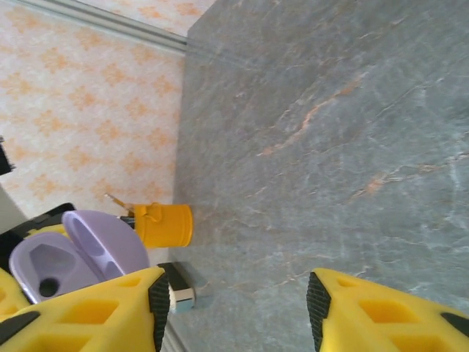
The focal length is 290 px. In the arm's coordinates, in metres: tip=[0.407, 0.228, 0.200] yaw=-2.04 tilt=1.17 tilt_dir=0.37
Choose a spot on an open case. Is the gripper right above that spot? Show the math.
Open case: pixel (52, 264)
Where the gripper would land: right of the picture
Offset right in the picture ≈ -0.052 m
Offset up in the picture ≈ 0.004 m
Picture right, in the arm's axes = (cos(yaw), sin(yaw)) = (cos(-2.04), sin(-2.04)) = (-0.452, -0.892)
Picture up, in the arm's axes = (-sin(yaw), cos(yaw)) = (0.892, -0.452)
Move = offset right · picture right + offset up · picture up = -0.052 · (-0.452, -0.892) + 0.004 · (0.892, -0.452) = (0.027, 0.045) m
Target = tip + move = (0.407, 0.228) + (0.027, 0.045) = (0.434, 0.273) m
Distance to move = √(0.027² + 0.045²) = 0.052 m
Lined up (within 0.02 m)? 0.052 ≥ 0.02, so no
